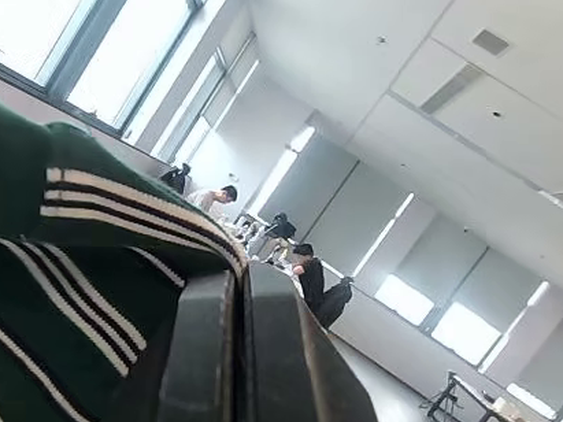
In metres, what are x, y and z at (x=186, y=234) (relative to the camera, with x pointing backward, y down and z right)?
(-0.093, 0.005, -0.022)

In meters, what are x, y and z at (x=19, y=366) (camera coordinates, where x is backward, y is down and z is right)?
(-0.099, 0.041, -0.069)

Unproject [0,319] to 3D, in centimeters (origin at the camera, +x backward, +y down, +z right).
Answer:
(-9.7, 2.8, -7.2)

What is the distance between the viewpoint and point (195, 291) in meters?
0.08

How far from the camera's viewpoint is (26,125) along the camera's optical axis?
8.3 cm

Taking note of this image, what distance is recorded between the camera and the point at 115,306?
9.7cm

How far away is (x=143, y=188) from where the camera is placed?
0.298 feet

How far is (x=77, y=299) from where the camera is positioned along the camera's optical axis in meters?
0.10

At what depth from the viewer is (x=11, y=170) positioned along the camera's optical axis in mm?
78

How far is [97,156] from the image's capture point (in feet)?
0.28

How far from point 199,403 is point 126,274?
49 millimetres

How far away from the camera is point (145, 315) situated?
3.88 inches

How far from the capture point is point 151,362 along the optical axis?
0.206ft
